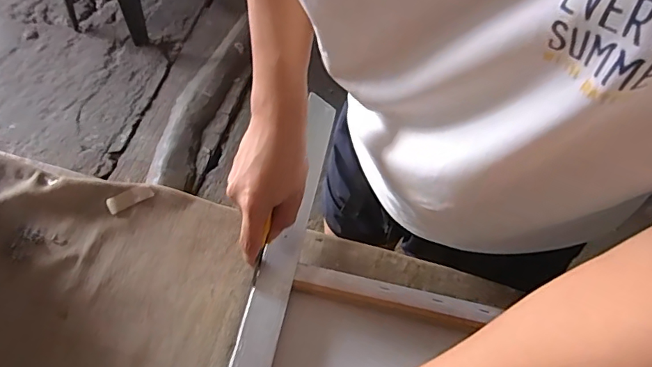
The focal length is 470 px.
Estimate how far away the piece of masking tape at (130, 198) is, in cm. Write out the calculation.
Edges: (107, 209), (151, 187)
Actual span ≈ 5.8 cm
Span in the image = √((151 − 107)² + (209 − 187)²) = 49 px
Distance = focal length × actual span / span in the image = 470 × 5.8 / 49 = 55.6 cm
